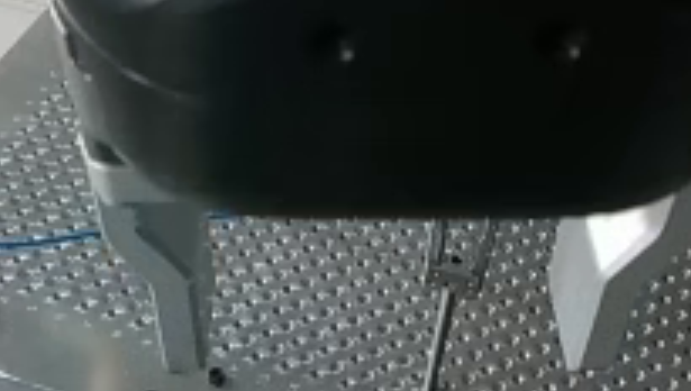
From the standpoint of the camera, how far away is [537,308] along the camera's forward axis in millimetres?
691

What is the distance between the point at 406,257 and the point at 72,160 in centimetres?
26.1

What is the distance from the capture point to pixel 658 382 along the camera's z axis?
2.143 ft

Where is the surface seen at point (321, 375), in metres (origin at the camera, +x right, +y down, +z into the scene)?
(-0.015, 0.113, 0.637)

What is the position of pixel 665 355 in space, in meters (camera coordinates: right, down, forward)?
(0.208, 0.104, 0.670)

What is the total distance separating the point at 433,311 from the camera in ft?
2.24

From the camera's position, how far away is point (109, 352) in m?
0.64

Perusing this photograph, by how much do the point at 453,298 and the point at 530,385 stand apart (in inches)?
4.65

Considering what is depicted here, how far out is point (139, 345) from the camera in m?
0.64

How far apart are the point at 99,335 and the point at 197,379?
0.239 feet

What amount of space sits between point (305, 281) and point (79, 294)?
151mm

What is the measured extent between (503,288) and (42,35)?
1.466 feet

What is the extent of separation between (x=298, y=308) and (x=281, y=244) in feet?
0.19

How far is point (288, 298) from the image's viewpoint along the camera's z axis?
681 millimetres

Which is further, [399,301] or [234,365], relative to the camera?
[399,301]

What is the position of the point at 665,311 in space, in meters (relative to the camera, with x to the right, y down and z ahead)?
(0.216, 0.079, 0.697)

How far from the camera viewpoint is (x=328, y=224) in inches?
28.86

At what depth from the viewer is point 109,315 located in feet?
2.16

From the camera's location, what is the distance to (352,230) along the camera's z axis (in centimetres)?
72.9
